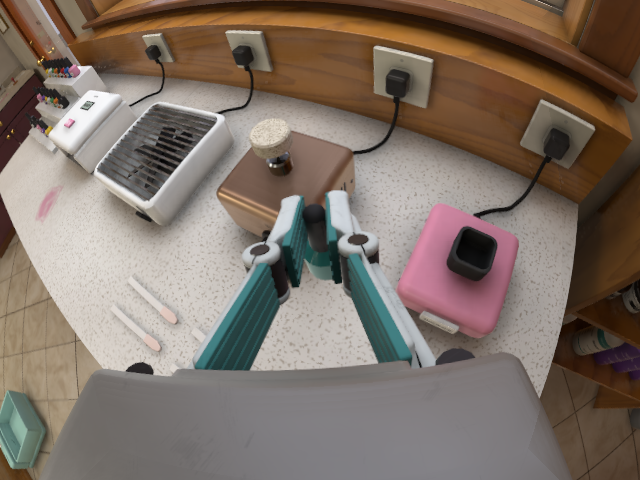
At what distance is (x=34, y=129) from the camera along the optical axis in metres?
0.740

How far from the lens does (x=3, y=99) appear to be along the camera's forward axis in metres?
1.301

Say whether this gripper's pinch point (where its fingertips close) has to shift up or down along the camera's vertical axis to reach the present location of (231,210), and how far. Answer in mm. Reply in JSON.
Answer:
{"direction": "up", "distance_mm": 27}

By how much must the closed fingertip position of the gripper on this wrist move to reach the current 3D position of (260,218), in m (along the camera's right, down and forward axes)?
(-0.063, -0.015, 0.160)

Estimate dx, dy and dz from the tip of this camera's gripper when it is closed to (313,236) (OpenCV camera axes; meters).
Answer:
(-0.002, 0.007, 0.004)

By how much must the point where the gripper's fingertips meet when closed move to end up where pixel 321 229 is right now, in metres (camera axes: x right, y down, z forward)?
(0.003, 0.003, -0.002)

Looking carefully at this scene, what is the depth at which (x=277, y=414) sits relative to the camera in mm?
46

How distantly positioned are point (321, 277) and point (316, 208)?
0.223 feet

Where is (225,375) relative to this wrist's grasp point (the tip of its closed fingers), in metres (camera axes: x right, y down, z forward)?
(-0.018, 0.038, -0.112)

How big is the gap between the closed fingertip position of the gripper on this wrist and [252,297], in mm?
75

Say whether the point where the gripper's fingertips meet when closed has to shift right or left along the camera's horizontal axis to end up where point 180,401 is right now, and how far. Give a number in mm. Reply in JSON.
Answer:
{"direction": "left", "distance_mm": 24}

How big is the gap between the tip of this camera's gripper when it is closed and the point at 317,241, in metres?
0.013

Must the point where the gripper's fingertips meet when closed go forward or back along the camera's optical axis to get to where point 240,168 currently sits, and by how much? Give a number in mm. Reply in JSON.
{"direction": "forward", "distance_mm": 186}

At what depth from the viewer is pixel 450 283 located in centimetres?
29.9

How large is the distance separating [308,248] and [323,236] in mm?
24

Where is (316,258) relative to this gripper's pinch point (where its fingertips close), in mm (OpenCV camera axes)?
(0, 21, 24)

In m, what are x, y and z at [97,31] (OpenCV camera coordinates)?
(-0.755, -0.707, 0.680)

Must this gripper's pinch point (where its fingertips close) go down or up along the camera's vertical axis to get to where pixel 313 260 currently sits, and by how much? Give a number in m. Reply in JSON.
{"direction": "down", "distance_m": 0.022}

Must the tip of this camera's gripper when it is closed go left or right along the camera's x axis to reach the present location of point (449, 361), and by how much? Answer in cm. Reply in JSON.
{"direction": "right", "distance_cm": 2.8}
